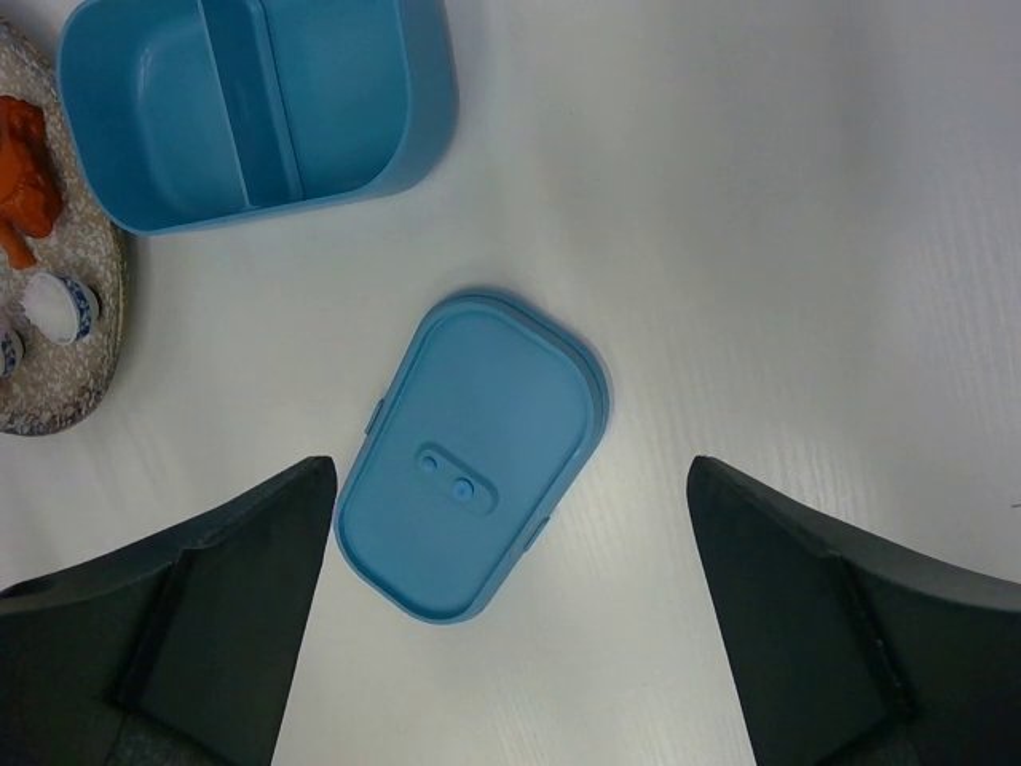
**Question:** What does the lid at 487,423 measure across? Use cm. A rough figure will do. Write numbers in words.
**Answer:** Ten centimetres

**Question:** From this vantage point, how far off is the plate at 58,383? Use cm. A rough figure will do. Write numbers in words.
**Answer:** Forty-one centimetres

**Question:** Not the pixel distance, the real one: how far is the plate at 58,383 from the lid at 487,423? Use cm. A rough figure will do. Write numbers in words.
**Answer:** Thirty-one centimetres

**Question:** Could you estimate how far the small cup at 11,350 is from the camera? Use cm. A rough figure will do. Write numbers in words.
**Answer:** Forty centimetres

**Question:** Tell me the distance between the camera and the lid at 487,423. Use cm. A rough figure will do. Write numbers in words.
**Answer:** Thirty centimetres

